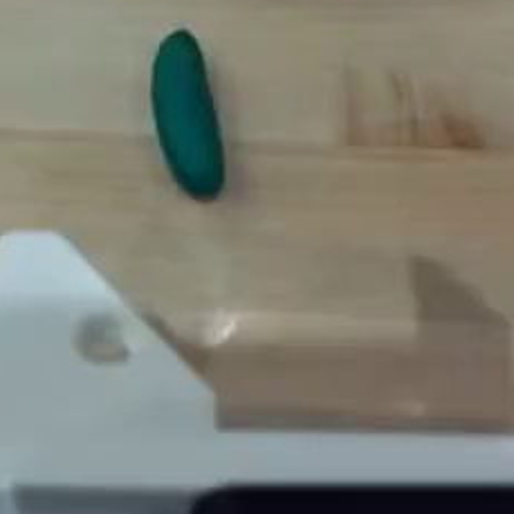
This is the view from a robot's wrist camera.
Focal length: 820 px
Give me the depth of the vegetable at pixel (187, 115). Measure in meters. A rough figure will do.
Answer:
Close to 0.41 m.
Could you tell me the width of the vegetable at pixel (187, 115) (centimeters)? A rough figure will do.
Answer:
Maybe 3 cm.
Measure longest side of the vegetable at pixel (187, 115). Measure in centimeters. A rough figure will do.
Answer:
9 cm or so.
